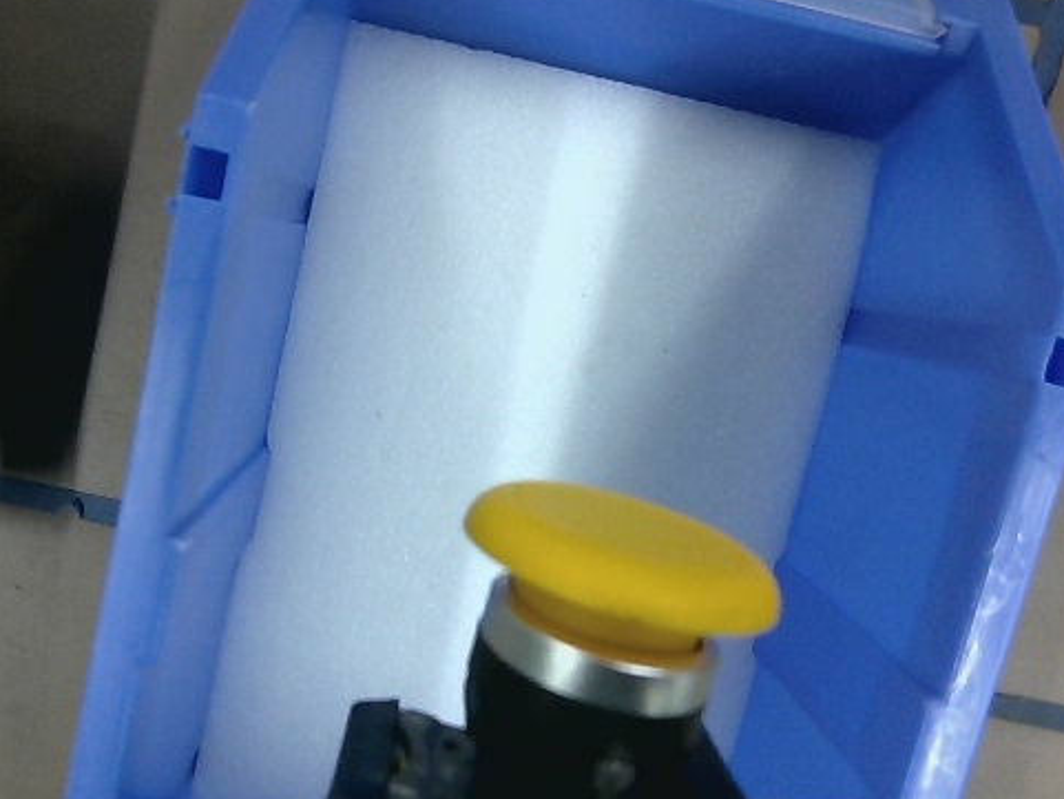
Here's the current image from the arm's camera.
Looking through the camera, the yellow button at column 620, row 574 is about 13.2 cm away.
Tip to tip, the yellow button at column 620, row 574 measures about 4.4 cm.
